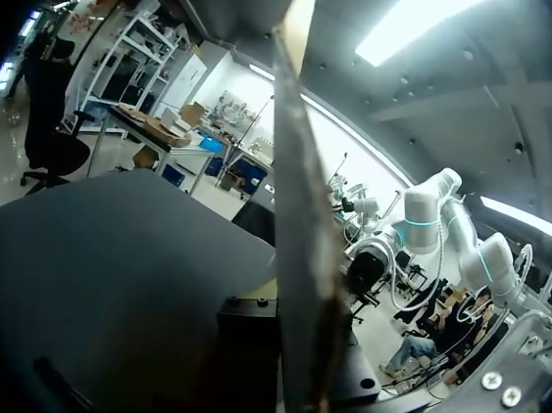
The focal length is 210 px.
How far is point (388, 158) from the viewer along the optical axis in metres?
4.354

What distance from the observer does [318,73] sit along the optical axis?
3796 mm

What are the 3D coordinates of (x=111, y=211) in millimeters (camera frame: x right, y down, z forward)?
(-373, 12, 356)

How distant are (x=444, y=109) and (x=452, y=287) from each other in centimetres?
461.8

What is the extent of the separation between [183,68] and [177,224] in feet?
12.080

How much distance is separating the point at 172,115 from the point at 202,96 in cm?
347.3

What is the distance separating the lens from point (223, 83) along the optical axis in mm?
4246

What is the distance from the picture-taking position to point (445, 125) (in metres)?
2.471

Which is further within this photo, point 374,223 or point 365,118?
point 365,118

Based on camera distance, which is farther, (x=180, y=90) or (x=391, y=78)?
(x=180, y=90)

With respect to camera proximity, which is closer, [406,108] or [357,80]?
[406,108]

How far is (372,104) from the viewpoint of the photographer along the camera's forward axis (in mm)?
3821

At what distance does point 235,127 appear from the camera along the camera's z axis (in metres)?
4.511

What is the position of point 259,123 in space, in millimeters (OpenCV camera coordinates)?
(-399, -1930, 4530)

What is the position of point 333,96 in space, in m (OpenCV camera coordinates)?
(1.256, -2.446, 3.966)

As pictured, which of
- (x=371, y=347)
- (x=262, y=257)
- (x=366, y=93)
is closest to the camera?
(x=262, y=257)

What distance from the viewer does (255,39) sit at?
11.521ft

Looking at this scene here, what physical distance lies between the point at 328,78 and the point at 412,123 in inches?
80.72

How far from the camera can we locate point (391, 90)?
287.2 cm

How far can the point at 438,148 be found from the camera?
3.233 metres

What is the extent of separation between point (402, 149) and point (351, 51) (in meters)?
2.800

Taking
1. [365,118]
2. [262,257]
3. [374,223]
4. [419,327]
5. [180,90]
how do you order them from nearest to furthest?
1. [262,257]
2. [374,223]
3. [419,327]
4. [180,90]
5. [365,118]

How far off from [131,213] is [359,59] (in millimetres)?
3785
